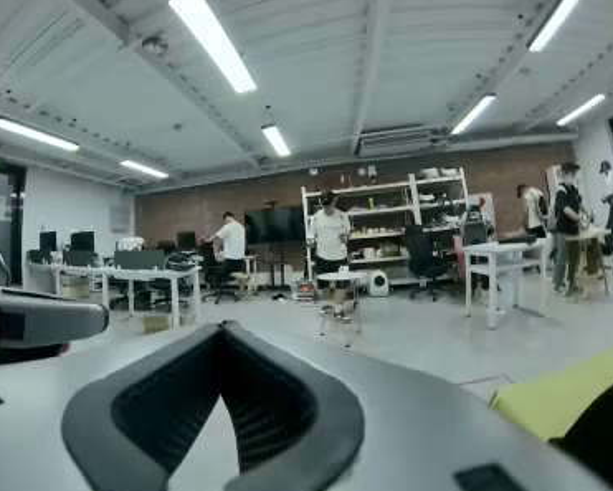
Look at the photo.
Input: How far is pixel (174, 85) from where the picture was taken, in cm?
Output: That's 194.0 cm.
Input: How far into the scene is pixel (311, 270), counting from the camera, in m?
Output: 4.715 m or so.
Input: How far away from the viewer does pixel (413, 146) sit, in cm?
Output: Somewhere near 466.2 cm.
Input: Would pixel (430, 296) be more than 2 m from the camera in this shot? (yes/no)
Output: Yes.
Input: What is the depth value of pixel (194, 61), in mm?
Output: It's 1880 mm away.
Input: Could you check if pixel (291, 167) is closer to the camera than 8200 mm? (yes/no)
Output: Yes.
